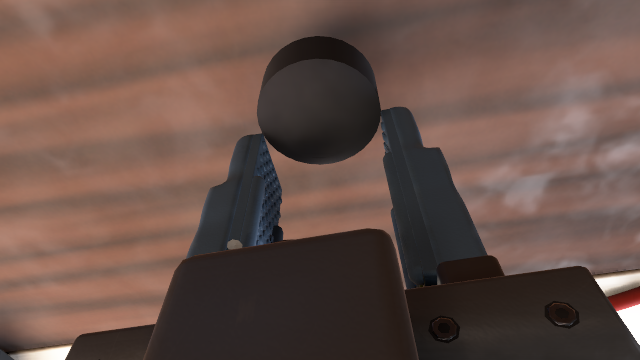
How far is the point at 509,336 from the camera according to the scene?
2.46 inches

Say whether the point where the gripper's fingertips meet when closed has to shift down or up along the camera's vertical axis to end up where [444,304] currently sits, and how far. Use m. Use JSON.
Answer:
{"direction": "down", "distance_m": 0.031}

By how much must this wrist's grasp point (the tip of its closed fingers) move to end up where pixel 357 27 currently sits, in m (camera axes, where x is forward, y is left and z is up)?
(0.013, -0.013, 0.053)

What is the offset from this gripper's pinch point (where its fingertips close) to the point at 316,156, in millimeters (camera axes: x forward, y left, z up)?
(-9, 4, -2)

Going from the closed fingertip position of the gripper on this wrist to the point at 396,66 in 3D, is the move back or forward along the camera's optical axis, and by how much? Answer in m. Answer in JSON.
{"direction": "forward", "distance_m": 0.024}

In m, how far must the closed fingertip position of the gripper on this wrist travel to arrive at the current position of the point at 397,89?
0.054

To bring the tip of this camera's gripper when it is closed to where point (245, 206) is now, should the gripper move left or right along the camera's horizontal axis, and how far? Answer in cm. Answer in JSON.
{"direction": "left", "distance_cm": 2.4}

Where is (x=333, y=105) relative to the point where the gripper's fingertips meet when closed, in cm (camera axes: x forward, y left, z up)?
(-2.3, -0.1, 1.4)

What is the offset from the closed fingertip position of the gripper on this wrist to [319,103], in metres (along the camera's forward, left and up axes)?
(-0.024, 0.003, 0.014)

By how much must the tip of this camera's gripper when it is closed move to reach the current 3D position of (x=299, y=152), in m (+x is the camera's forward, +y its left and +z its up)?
(-0.010, 0.010, -0.001)

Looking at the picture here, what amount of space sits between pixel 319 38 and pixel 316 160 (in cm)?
4.3

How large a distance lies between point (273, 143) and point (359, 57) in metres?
0.044

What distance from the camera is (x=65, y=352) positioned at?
0.317m

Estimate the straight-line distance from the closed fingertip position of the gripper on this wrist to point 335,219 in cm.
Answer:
8.7

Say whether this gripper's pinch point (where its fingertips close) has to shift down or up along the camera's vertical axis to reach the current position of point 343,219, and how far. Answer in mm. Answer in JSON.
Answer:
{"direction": "down", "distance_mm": 33}

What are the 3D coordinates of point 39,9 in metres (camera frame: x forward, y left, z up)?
(0.166, 0.113, 0.069)

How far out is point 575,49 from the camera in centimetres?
17.8

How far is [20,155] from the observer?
8.25 inches

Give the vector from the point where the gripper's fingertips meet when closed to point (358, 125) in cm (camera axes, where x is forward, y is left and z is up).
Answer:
(-1.7, -1.0, 0.8)

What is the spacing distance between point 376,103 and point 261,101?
0.130 feet
